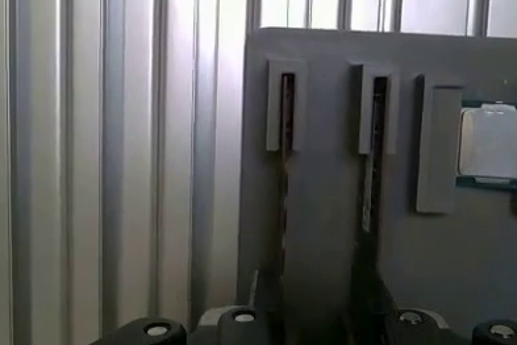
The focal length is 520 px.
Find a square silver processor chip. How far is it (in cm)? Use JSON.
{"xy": [501, 133], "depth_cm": 21.7}
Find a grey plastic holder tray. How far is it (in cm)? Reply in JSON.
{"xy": [468, 254], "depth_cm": 23.0}
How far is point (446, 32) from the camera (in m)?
0.228
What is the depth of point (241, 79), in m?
0.227
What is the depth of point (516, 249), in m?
0.231
